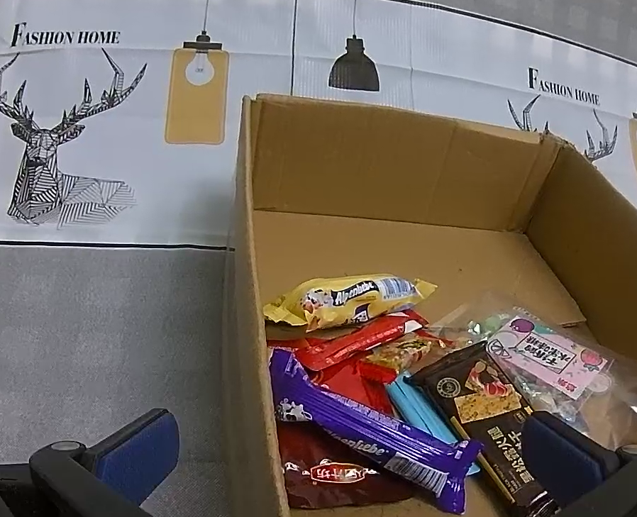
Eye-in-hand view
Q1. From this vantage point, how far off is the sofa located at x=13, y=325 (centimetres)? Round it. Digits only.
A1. 33

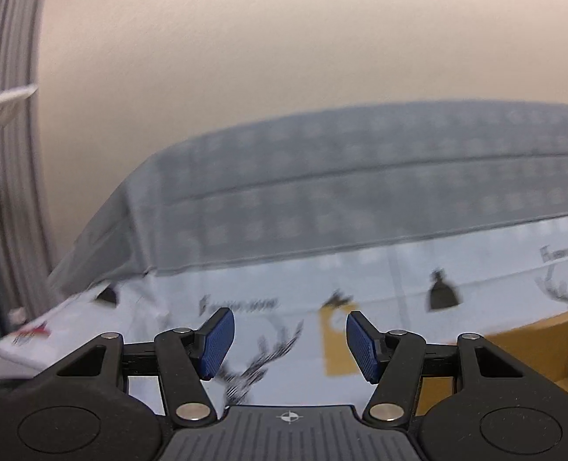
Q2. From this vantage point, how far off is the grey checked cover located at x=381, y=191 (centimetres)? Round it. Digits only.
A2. 54

